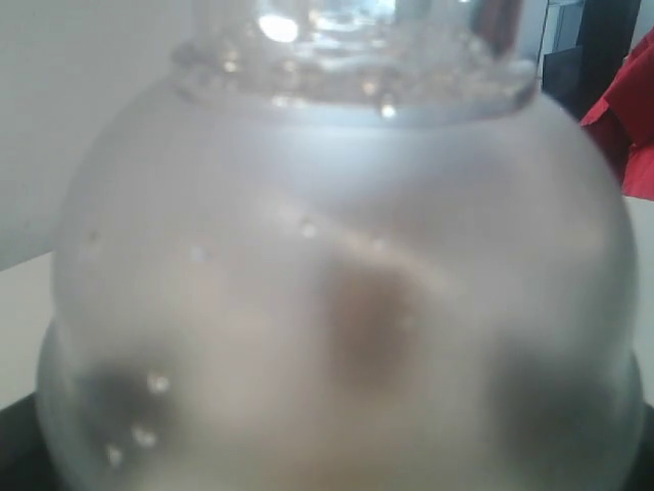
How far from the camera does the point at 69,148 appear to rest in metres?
0.535

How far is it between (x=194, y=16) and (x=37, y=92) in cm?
21.3

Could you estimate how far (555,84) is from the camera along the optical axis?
119.65 inches

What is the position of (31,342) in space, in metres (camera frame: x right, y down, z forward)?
(-0.223, 0.090, 0.385)

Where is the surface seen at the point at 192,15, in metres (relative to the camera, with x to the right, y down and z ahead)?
(-0.162, -0.252, 0.618)

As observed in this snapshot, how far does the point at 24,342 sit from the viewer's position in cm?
38.5

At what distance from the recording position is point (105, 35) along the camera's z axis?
21.12 inches

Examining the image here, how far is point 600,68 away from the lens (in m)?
3.054

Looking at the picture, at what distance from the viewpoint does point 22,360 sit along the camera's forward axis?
36.4cm

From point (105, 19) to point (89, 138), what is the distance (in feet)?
0.410

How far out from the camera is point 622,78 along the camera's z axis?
126.6cm

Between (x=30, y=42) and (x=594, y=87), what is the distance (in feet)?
10.863

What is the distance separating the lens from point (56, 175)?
1.743ft

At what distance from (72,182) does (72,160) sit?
24 mm

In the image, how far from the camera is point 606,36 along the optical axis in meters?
3.013

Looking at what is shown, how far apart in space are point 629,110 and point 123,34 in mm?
1238

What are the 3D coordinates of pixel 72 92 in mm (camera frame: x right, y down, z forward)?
(-260, -134, 522)

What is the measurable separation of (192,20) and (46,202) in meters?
0.274
